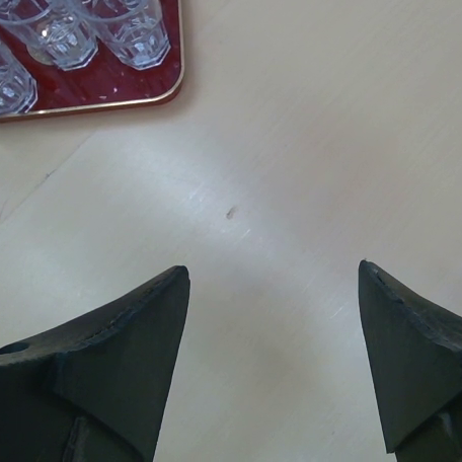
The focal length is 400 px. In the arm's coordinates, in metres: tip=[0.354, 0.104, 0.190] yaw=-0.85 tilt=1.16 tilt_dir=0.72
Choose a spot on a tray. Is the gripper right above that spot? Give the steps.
Tray: at (107, 84)
Where the gripper would land: (280, 307)
Offset right in the image ≈ -0.148 m
Offset up in the image ≈ 0.186 m
Image right, in the arm's axes = (cos(yaw), sin(yaw)) = (cos(-0.85), sin(-0.85)) = (0.660, -0.751)
Image up, in the arm's axes = (-sin(yaw), cos(yaw)) = (0.751, 0.660)
Move = offset right · image right + offset up · image up = -0.148 · (0.660, -0.751) + 0.186 · (0.751, 0.660) = (0.042, 0.234) m
Target = tip + move = (0.354, 0.104) + (0.042, 0.234) = (0.396, 0.338) m
Distance to move = √(0.042² + 0.234²) = 0.238 m
Lined up (within 0.02 m)? 0.238 ≥ 0.02, so no
